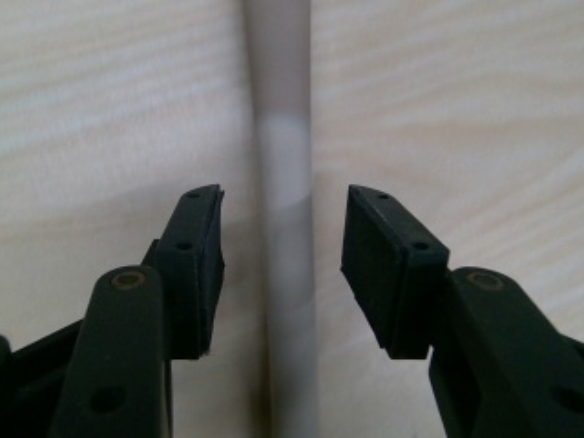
Input: what is distance of the surface at x=429, y=104 to the camera
(Unit: inches)
Output: 5.3 inches.
Input: What is the distance between the camera and the surface at x=92, y=152, in inches?
Output: 4.6 inches.
Input: For this image, determine the depth of the surface at x=205, y=378. (Unit: inches)
Output: 4.6 inches.
Input: Depth of the surface at x=418, y=134 from the viewer, in inches?
Output: 5.2 inches.
Input: Let me know the depth of the surface at x=531, y=165. (Unit: inches)
Output: 5.4 inches.
Input: Compute the norm of the vector from the surface at x=205, y=378 to the surface at x=322, y=287. (Unit: inches)
Output: 1.8 inches.
Input: What's the range from the camera to the surface at x=552, y=152, in inches?
Output: 5.5 inches.
Input: Along the viewing direction, how far away is the surface at x=322, y=287, in inches?
Output: 4.9 inches.
